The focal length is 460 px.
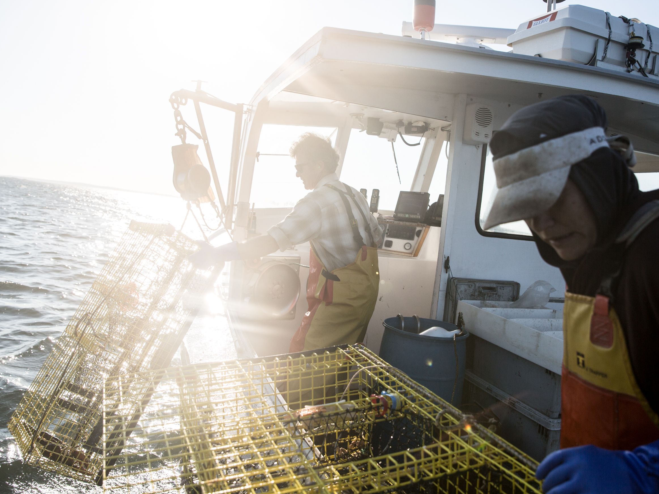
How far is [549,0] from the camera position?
171 inches

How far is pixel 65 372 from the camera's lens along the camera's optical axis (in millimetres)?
2912

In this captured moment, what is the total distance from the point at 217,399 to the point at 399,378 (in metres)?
0.80

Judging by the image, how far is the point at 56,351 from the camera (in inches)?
125

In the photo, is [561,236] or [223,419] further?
[223,419]

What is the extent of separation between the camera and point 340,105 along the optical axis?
6083 millimetres

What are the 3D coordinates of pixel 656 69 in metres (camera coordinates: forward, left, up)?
(3.92, -2.90, 1.57)

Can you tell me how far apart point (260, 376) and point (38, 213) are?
48429 millimetres

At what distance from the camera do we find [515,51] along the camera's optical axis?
432 cm

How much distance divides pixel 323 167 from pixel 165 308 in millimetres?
1509

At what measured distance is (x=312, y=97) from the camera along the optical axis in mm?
5822

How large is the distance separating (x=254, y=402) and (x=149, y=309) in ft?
4.20

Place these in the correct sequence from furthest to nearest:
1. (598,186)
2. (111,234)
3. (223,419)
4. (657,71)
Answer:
1. (111,234)
2. (657,71)
3. (223,419)
4. (598,186)

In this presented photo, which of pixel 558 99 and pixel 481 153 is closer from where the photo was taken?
pixel 558 99

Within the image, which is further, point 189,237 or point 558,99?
point 189,237

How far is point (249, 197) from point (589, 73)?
13.9ft

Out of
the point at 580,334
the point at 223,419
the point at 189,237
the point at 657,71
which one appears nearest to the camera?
the point at 580,334

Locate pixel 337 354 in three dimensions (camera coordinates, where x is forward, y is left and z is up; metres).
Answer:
(2.47, -0.05, -0.57)

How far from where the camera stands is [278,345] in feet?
16.9

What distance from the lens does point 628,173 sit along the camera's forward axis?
100cm

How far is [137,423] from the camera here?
204 centimetres

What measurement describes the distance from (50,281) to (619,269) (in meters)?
15.2

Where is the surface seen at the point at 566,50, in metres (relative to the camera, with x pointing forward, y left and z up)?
(3.63, -1.92, 1.59)
